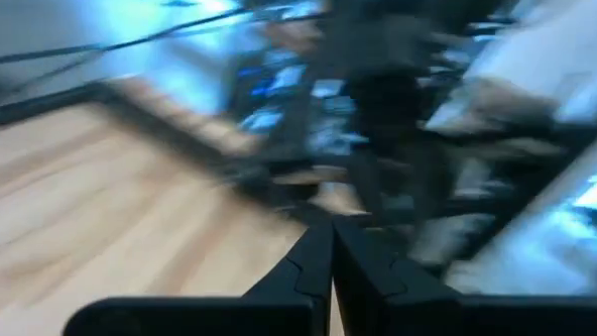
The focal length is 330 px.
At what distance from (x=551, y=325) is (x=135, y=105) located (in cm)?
71.1

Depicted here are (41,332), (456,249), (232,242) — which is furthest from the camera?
(456,249)

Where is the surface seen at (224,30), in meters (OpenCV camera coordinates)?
(-0.878, -1.628, 3.887)

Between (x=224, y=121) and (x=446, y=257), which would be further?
(x=224, y=121)

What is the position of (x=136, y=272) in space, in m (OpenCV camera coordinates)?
(-0.196, 0.127, 0.396)

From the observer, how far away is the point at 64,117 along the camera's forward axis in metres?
0.551

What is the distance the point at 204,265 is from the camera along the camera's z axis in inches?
17.45

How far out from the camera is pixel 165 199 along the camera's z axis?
50.8 centimetres

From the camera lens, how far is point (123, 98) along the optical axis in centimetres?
64.3

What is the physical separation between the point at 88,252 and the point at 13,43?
2.478m

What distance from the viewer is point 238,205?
567 mm

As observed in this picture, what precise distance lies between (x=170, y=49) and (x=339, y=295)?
340.4cm

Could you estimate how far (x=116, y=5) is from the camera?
3364mm

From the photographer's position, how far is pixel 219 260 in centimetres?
46.1

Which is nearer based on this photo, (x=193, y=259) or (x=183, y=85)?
(x=193, y=259)

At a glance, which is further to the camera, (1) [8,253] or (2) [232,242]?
(2) [232,242]

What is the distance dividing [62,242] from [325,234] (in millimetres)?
418

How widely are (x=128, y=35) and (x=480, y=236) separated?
3.286 metres

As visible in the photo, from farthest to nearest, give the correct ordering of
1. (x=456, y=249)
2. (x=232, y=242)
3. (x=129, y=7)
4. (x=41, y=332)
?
(x=129, y=7) > (x=456, y=249) > (x=232, y=242) > (x=41, y=332)

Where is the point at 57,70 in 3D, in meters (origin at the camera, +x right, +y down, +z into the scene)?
(-1.503, -0.612, 2.048)

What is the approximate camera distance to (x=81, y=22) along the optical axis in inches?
107.49

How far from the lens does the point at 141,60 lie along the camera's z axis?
2651 mm

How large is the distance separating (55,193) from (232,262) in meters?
0.251
